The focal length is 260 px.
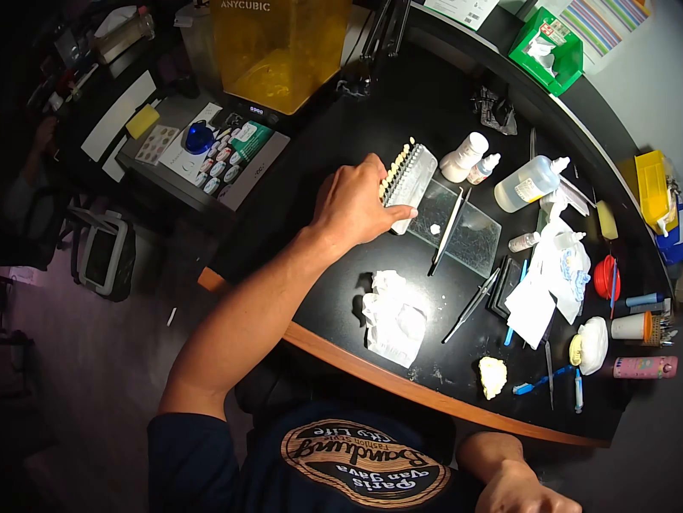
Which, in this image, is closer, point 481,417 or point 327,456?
point 327,456

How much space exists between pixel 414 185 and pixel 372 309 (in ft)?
0.598

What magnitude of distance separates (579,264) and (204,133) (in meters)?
0.885

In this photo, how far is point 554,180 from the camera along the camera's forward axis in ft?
0.927

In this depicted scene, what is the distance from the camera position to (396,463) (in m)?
0.259

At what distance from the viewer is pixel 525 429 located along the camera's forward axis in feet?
0.955

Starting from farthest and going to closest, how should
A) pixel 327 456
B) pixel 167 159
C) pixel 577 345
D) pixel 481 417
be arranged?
1. pixel 167 159
2. pixel 577 345
3. pixel 481 417
4. pixel 327 456

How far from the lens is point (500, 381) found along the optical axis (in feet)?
0.976

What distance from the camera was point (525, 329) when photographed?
31.7cm

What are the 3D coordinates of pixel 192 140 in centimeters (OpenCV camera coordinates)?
(-34.8, -26.5, 49.0)

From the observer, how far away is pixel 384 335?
1.023 ft

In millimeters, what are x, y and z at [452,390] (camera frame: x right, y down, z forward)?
(154, 189, 311)

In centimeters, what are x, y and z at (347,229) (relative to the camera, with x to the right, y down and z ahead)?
(0.6, -2.8, 27.0)

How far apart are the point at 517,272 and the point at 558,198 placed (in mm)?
206

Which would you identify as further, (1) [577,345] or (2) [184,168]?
(2) [184,168]

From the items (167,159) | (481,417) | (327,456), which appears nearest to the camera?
(327,456)

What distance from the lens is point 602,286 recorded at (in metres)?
0.354

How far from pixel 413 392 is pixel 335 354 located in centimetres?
11.6

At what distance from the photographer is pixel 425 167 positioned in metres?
0.363

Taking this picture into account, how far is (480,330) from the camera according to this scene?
0.337 meters

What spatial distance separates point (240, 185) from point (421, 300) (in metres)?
0.430

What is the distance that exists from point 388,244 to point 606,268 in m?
0.536

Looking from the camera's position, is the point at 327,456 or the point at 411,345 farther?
the point at 411,345
